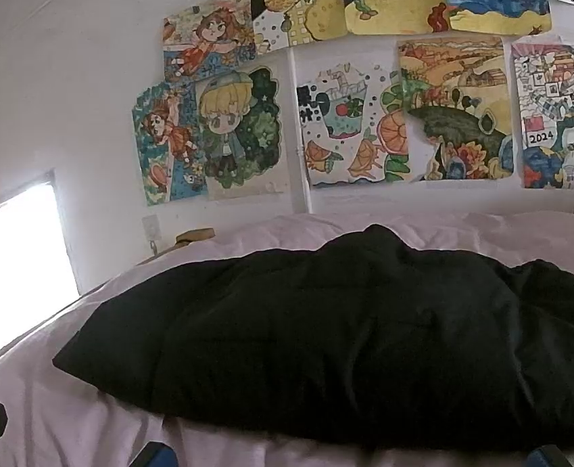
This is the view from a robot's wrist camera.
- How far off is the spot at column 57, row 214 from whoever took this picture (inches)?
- 59.3 inches
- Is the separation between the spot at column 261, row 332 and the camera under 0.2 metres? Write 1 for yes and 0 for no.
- 0
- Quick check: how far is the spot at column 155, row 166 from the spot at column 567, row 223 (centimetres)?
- 114.6 centimetres
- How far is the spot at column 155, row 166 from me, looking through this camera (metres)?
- 1.274 metres
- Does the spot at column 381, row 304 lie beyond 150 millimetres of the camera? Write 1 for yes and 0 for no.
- 1
